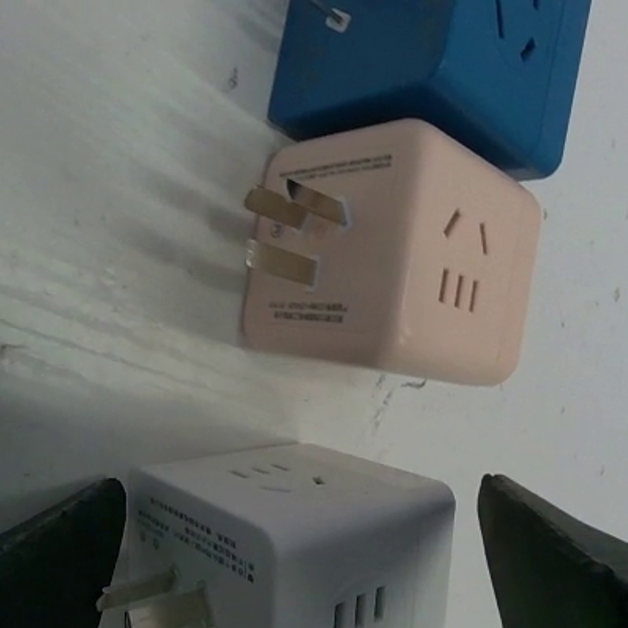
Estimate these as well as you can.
> The blue cube at (486, 70) sideways from the fingers: how far?
right 4.3 centimeters
> Robot self-check: advance 3 centimeters in gripper direction; still short of the blue cube at (486, 70)? True or false?
true
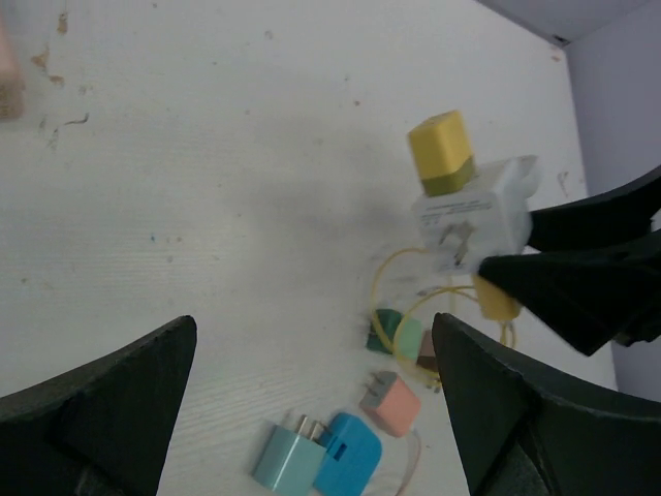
> The blue charger at (352, 444) sideways from the fingers: how far?
right 2.2 centimeters
> Robot self-check: advance 4 centimeters in gripper direction; still short of the blue charger at (352, 444)? True or false?
false
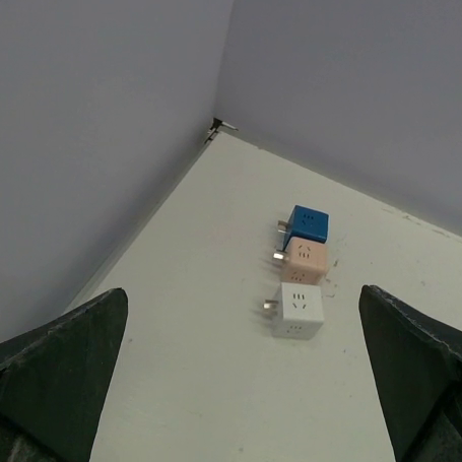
> The white plug at (297, 307) sideways from the fingers: how far?
right 5.1 centimeters
> Robot self-check: advance 40 centimeters in gripper direction; still short of the white plug at (297, 307)? True or false?
false
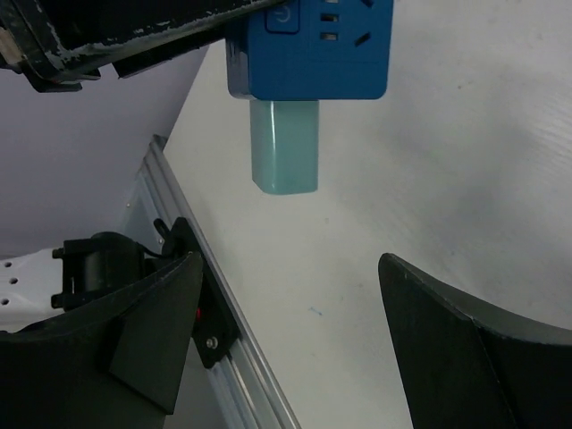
> The blue plug at (308, 51) sideways from the fingers: how far?
right 0.7 centimeters
> Robot self-check: advance 2 centimeters in gripper direction; still short of the blue plug at (308, 51)? True or false?
true
